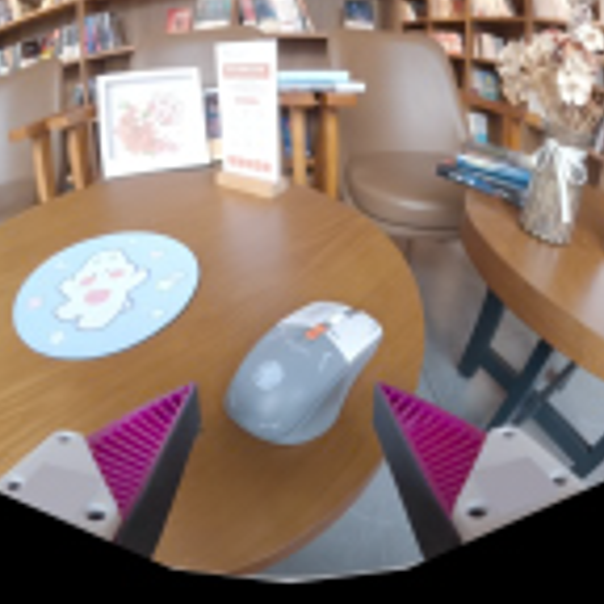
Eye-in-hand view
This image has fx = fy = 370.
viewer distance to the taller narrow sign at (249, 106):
0.44 meters
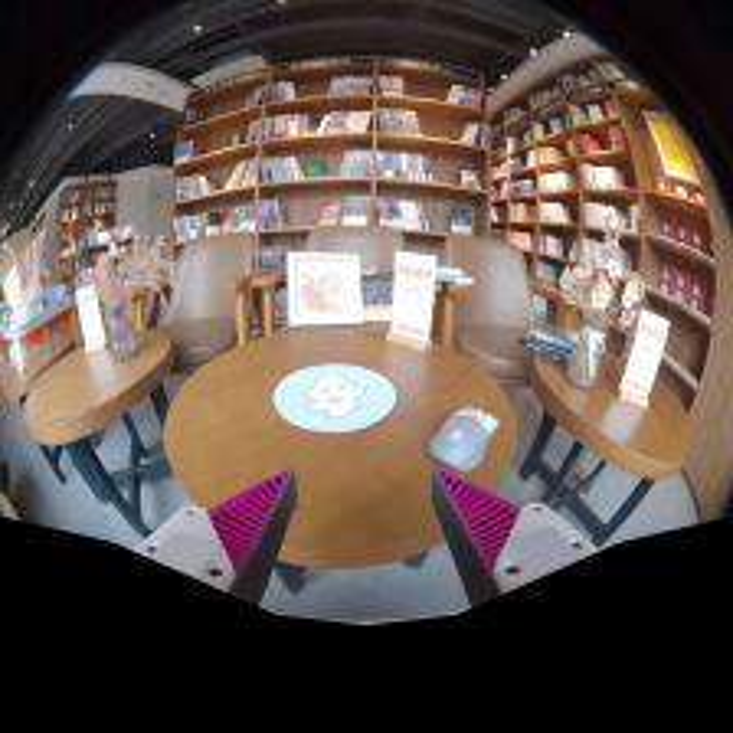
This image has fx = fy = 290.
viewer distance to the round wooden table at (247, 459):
0.32 meters
